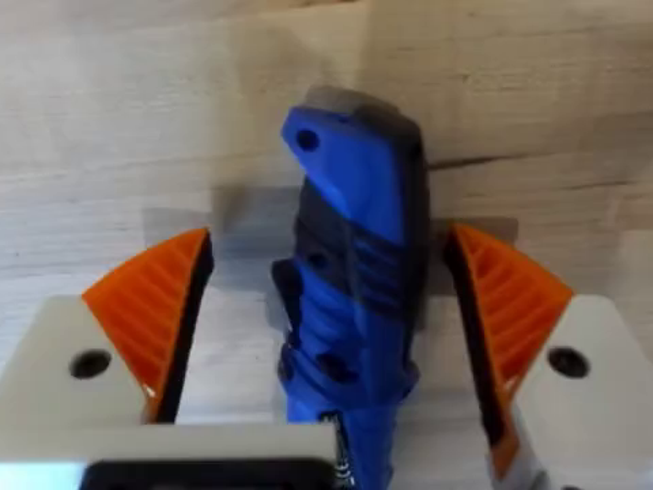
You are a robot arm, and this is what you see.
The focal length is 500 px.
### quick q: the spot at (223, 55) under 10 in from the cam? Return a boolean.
true

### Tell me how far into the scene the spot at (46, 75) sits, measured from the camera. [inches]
Its depth is about 7 in.

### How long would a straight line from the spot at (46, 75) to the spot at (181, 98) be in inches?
2 in

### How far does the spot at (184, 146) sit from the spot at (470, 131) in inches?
Somewhere around 4 in.

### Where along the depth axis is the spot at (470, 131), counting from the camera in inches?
Its depth is about 7 in.

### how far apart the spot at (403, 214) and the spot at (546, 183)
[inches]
It's about 2 in.

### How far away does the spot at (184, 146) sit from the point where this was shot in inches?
Around 7 in.

